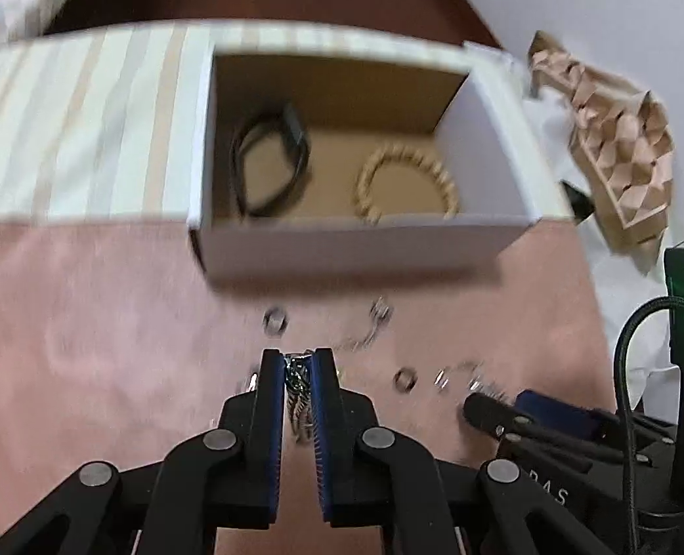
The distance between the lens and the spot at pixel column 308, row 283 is 23.9 centimetres.
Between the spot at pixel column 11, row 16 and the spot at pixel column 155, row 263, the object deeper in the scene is the spot at pixel column 11, row 16.
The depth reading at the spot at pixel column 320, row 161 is 27.1 centimetres.
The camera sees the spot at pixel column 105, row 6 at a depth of 87.6 centimetres.
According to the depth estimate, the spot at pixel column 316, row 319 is 23.3 centimetres from the camera.
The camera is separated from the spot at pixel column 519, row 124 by 34.6 centimetres.
